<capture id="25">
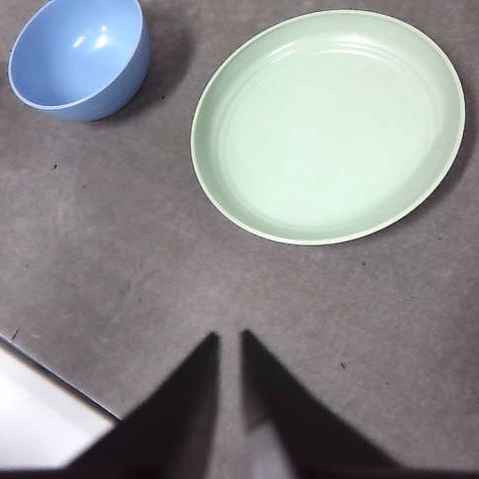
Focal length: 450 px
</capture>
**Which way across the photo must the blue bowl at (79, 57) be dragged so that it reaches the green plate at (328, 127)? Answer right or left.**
Right

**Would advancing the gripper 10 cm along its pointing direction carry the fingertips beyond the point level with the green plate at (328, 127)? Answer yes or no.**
No

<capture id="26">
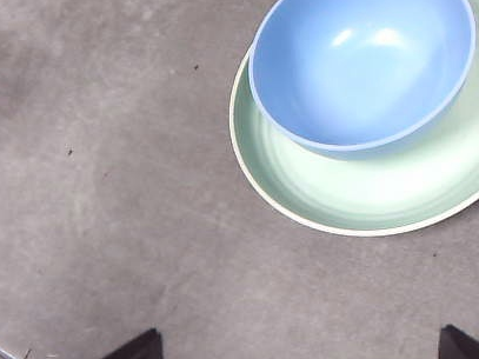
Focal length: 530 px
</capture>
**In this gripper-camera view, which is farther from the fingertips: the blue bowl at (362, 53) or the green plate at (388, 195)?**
The blue bowl

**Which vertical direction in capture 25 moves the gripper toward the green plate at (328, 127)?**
Up

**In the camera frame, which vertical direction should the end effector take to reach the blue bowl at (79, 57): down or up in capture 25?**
Up

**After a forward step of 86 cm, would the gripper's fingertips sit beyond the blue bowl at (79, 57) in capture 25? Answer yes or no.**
Yes

